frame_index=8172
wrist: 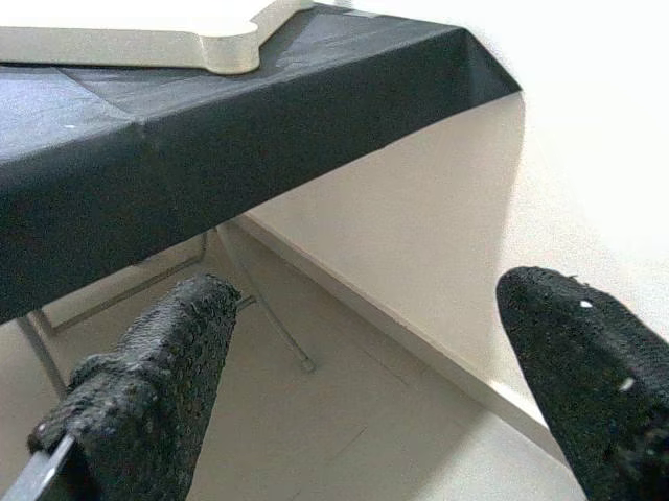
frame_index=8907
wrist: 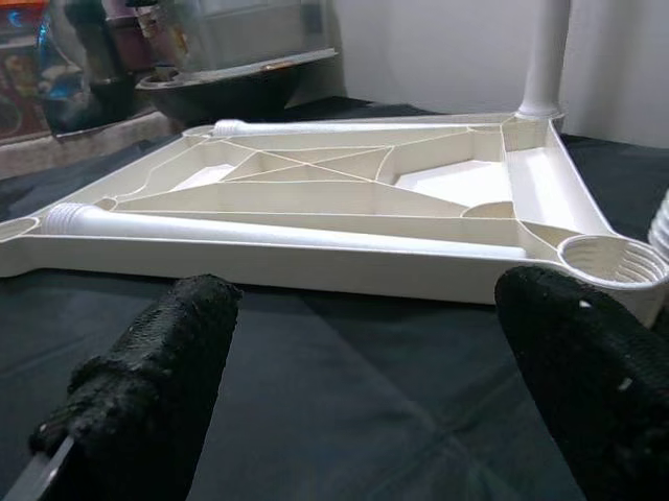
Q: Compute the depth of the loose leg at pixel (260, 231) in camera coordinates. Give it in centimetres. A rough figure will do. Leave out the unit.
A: 27
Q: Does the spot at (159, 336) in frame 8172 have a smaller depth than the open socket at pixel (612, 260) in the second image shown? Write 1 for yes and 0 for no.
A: 1
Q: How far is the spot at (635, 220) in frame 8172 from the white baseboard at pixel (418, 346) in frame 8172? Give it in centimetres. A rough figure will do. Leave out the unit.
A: 56
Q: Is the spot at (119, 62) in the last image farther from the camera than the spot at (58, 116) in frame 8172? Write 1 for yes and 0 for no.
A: 1
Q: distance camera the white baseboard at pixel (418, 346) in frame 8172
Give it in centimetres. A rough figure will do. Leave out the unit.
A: 98
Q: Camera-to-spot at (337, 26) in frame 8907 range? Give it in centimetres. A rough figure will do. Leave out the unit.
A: 82
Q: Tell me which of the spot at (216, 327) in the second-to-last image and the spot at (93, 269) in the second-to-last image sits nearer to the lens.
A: spot at (216, 327) in the second-to-last image
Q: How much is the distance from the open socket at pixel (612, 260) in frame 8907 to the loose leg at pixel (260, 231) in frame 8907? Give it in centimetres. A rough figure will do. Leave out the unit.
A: 19
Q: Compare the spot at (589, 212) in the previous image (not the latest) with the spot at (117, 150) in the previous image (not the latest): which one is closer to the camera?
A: spot at (117, 150) in the previous image (not the latest)
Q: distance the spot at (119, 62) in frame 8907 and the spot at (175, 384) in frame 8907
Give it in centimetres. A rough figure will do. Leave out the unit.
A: 118
